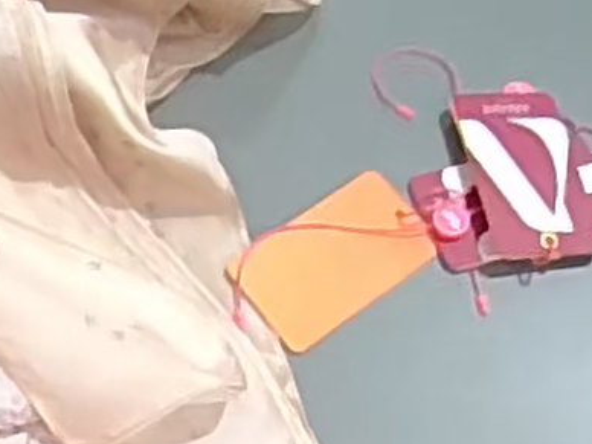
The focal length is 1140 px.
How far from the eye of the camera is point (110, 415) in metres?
0.375

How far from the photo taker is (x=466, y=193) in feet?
1.528

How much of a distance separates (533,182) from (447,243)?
45mm

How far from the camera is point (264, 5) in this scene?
470mm

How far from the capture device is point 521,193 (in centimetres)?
46.5

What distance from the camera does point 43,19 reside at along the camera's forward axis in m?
0.423

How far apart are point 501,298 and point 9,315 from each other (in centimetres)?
39.7

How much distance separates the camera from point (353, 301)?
72.7 centimetres

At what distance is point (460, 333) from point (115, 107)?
1.213 feet

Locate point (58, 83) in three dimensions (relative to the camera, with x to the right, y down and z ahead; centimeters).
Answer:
(-8.8, -5.1, 41.6)

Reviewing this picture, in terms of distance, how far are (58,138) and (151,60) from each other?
7.6cm

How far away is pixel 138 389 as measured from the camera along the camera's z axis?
14.80 inches

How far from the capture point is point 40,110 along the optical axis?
0.420 metres

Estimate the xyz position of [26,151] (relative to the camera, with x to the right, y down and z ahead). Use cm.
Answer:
(-10.3, -2.7, 43.0)

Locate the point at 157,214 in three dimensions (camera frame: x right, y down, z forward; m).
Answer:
(-0.055, -0.003, 0.452)

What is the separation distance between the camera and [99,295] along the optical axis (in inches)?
15.69
